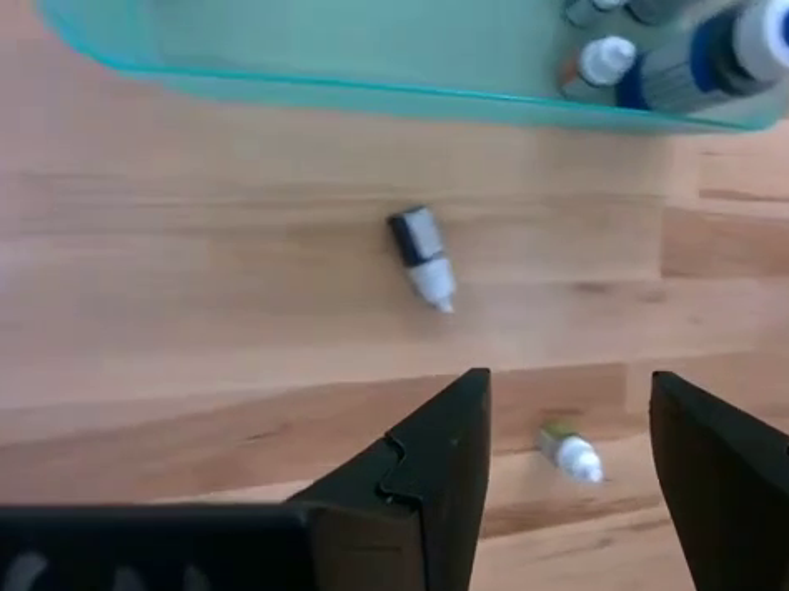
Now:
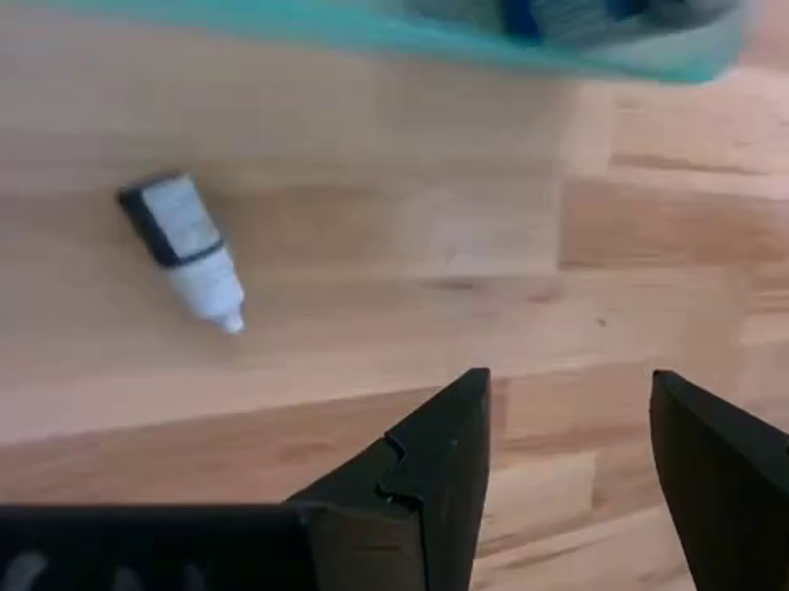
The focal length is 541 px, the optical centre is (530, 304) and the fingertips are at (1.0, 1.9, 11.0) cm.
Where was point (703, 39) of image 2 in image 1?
[761, 100]
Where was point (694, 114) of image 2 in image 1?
[762, 158]
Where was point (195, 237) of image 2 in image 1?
[429, 246]
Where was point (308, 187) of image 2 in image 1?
[496, 216]
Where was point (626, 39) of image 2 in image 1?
[709, 106]
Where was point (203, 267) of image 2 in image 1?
[431, 266]
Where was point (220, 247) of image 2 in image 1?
[442, 254]
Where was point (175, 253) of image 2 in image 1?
[417, 256]
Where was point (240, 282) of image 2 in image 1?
[452, 278]
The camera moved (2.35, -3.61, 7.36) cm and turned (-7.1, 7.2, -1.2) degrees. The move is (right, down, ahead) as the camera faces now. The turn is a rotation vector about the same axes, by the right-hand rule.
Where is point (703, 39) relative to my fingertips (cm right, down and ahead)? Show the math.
Same point in image 1: (761, 100)
Lens distortion: small
Corrected for the turn = (761, 100) rotated by (7.1, -7.2, 1.2) degrees = (699, 35)
Shift in x = 699 - 703 = -4 px, too small to triangulate
Depth ≈ 14.8 cm
Right of the camera = (x - centre x) · depth / focal length = (703 - 530) · 14.8 / 541 = 4.7 cm
Down from the camera = (y - centre y) · depth / focal length = (39 - 304) · 14.8 / 541 = -7.2 cm
From the fingertips = (right, down, depth) - fingertips = (4.7, -7.2, 14.8) - (1.0, 1.9, 11.0) = (3.7, -9.1, 3.8) cm
If I closed now, would that point be between the fingertips? no
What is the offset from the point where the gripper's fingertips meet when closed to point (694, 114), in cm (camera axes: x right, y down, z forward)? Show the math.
Same point in image 1: (762, 158)
Lens distortion: small
Corrected for the turn = (762, 158) rotated by (7.1, -7.2, 1.2) degrees = (696, 96)
Shift in y = 96 - 114 = -18 px
Pixels from centre = 96 - 304 = -208 px
Depth = (focal length · move down - pixels from centre · move ahead) / shift = (541 · (-3.61) - (-208) · 7.36) / (-18) = (-1953.01 - (-1530.88)) / (-18) = -422.13 / (-18) = 23.5 cm
Right of the camera ≈ 7.3 cm
Down from the camera ≈ -8.4 cm
From the fingertips = (right, down, depth) - fingertips = (7.3, -8.4, 23.5) - (1.0, 1.9, 11.0) = (6.3, -10.3, 12.5) cm
If I closed now, would that point be between the fingertips? no
